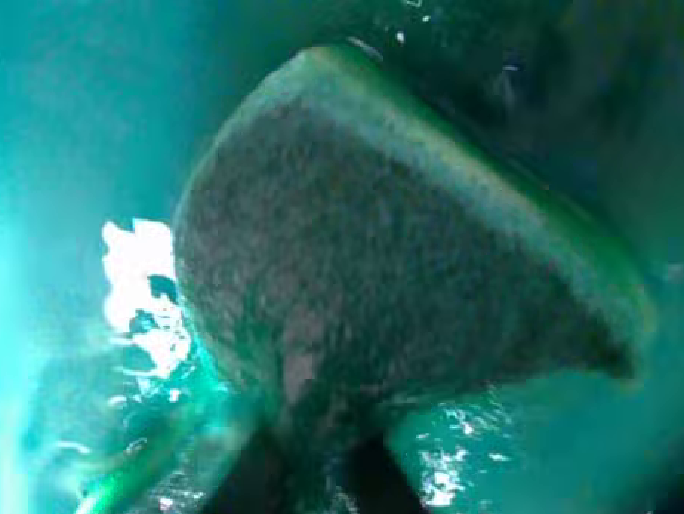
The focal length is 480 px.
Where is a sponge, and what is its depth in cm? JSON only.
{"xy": [399, 282], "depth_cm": 8.4}
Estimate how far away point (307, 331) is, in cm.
8.6
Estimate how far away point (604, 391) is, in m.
0.097
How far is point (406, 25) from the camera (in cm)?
7.9
